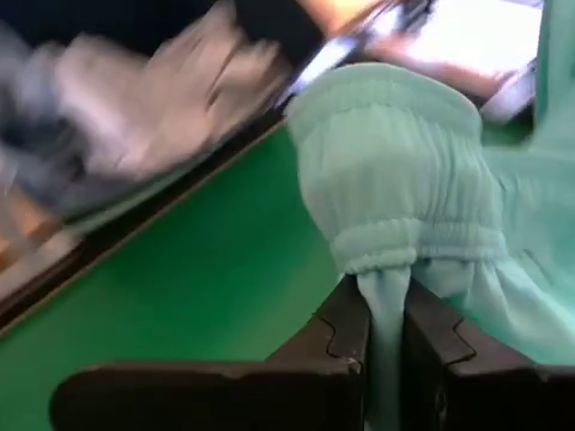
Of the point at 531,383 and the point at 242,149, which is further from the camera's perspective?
the point at 242,149

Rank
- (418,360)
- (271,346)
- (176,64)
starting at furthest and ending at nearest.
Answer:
1. (176,64)
2. (271,346)
3. (418,360)

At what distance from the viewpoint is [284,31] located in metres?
0.534

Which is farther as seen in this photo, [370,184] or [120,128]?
[120,128]

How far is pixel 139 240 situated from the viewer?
0.521 m

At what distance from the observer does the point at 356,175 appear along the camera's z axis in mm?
100

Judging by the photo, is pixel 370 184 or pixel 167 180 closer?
pixel 370 184

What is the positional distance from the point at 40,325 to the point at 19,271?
0.075m

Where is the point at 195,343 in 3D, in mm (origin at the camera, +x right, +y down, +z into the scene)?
(-95, 135, 419)

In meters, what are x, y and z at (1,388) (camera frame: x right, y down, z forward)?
(-0.280, 0.171, 0.411)

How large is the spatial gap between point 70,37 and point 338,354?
24.72 inches

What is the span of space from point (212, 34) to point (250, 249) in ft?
1.037

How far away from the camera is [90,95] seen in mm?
468

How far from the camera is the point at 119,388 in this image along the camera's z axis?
0.038m

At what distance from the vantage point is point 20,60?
1.178 feet

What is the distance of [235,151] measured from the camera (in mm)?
623

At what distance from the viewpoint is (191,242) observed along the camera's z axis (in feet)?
1.675

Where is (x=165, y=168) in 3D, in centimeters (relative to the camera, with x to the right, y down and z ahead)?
(-14.1, -5.6, 47.5)

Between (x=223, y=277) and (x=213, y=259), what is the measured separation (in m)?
0.031

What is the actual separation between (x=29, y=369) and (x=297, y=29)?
0.501 metres

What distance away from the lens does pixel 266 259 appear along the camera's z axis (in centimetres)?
48.3

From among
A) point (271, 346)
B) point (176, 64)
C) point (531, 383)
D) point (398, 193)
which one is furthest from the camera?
point (176, 64)

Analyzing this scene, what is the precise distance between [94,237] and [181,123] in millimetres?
181
